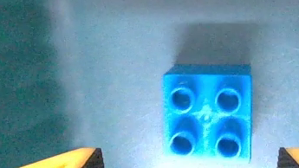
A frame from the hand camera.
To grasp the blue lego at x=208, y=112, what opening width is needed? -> around 3.0 centimeters
